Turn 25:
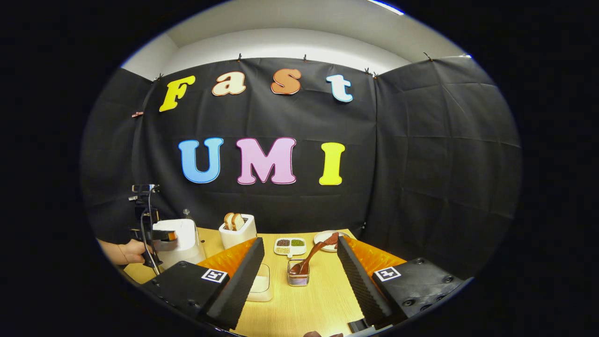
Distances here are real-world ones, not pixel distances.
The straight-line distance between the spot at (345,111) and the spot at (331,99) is 13.4 centimetres.
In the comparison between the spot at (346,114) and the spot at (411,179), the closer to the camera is the spot at (411,179).
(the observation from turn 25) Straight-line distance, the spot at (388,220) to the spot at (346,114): 87.9 centimetres.
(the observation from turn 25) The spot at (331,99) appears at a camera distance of 91.0 centimetres.
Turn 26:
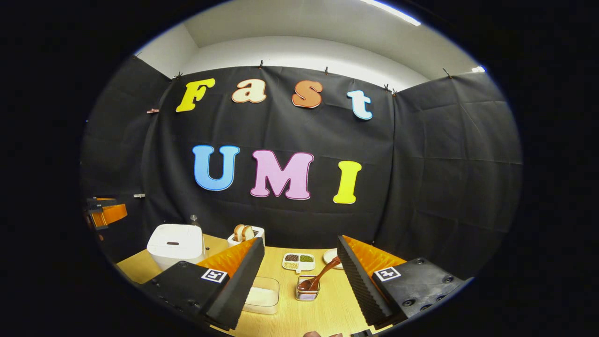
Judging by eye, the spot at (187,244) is 38.6 centimetres from the camera.
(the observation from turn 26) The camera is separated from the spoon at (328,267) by 40.2 centimetres.
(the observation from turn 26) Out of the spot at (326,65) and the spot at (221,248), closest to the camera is the spot at (221,248).
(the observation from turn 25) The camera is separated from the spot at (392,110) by 84.1 centimetres.
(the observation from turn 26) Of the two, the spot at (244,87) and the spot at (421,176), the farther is the spot at (244,87).
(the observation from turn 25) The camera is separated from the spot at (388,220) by 84.7 centimetres.
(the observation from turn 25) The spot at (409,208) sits 71.1 centimetres from the camera.
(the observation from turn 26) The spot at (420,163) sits 73.5 centimetres from the camera.
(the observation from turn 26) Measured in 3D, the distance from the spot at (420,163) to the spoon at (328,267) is 86.3 centimetres.
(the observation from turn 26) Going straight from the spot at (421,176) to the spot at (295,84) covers 108.3 centimetres.
